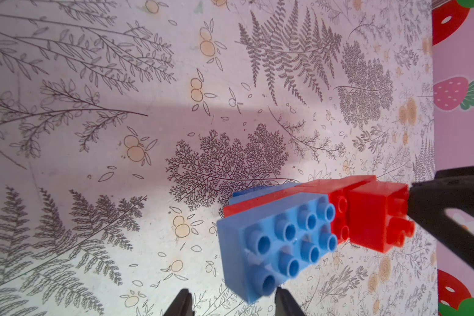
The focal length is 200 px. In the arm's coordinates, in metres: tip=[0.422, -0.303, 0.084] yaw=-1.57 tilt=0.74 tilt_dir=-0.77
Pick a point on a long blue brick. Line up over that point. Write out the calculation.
Long blue brick: pixel (300, 239)
Going straight down, the gripper lands at: (185, 253)
Offset right in the picture ≈ 0.024 m
Offset up in the picture ≈ 0.024 m
Picture right, in the arm's axes = (cos(yaw), sin(yaw)) = (cos(-1.57), sin(-1.57)) = (0.001, -1.000)
Picture up, in the arm's axes = (-sin(yaw), cos(yaw)) = (1.000, 0.001)
Move = offset right × picture right + offset up × picture up = 0.024 × (0.001, -1.000) + 0.024 × (1.000, 0.001) = (0.024, -0.024) m
New position = tip + move = (0.422, -0.303) + (0.024, -0.024) = (0.446, -0.327) m
Distance to move = √(0.024² + (-0.024)²) = 0.034 m
Lined up before the move (within 0.02 m)? 0.034 ≥ 0.02, so no
